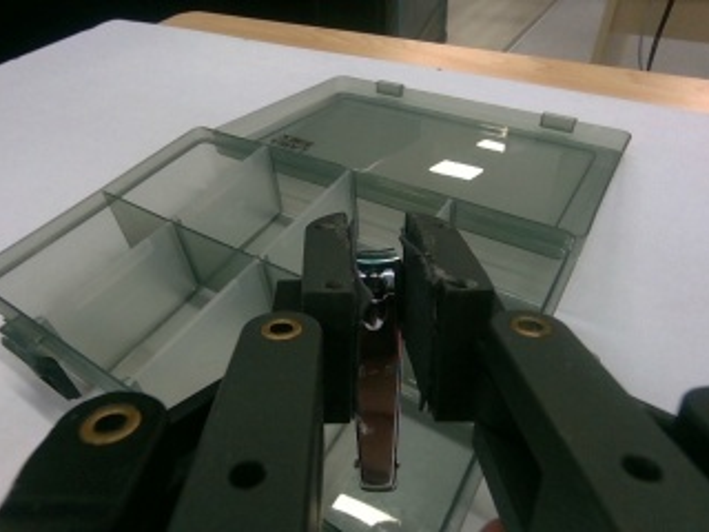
So is the surface at (129, 411) further from the camera than 3 inches, would you say? (Y/N)
N

Identify whichever of the dividers at (193, 271) and the surface at (393, 131) lies farther from the camera.
The surface at (393, 131).

What is the distance between the camera and the surface at (696, 105)?
Approximately 13.7 inches.

What's the depth to the surface at (23, 72)?
Depth: 17.2 inches.

I'm trying to figure out if the surface at (145, 131) or the surface at (519, 145) is closer to the camera. Which?
The surface at (519, 145), it seems.

What's the depth to the surface at (692, 202)?
I'd estimate 9.8 inches.

